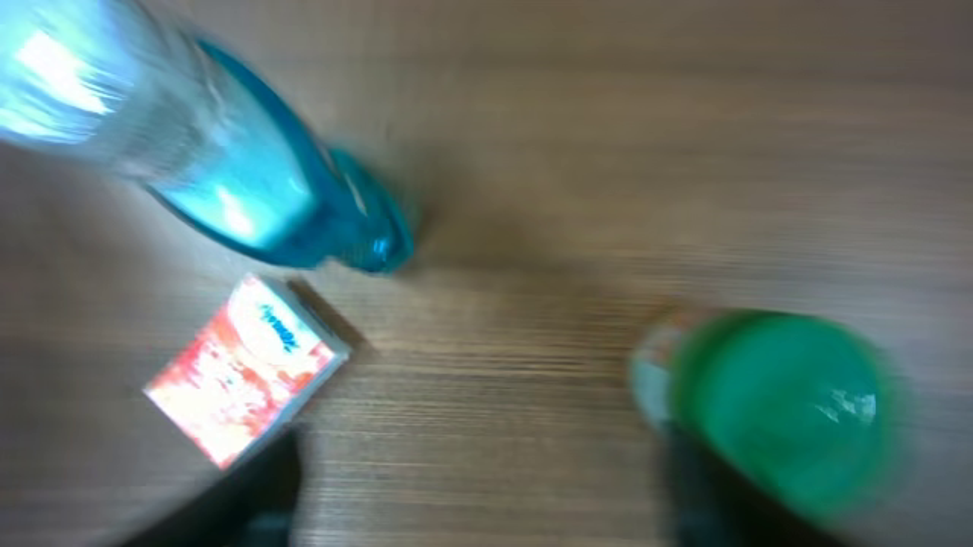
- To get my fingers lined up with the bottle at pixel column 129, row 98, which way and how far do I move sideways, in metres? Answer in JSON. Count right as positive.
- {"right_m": -0.060}
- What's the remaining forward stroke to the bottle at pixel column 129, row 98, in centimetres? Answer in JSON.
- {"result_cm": 1.7}
